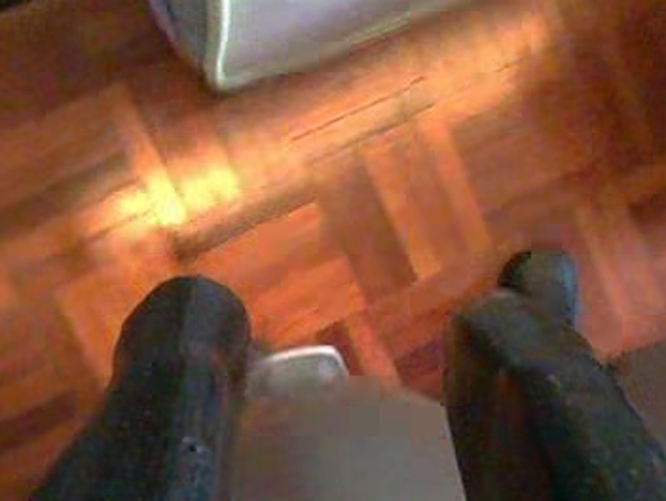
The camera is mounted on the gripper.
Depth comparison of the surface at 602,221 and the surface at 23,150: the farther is the surface at 602,221.
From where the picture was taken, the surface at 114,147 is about sixty-one centimetres away.
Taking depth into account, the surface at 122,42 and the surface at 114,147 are eight centimetres apart.
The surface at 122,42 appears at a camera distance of sixty-one centimetres.
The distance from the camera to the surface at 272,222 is sixty-four centimetres.
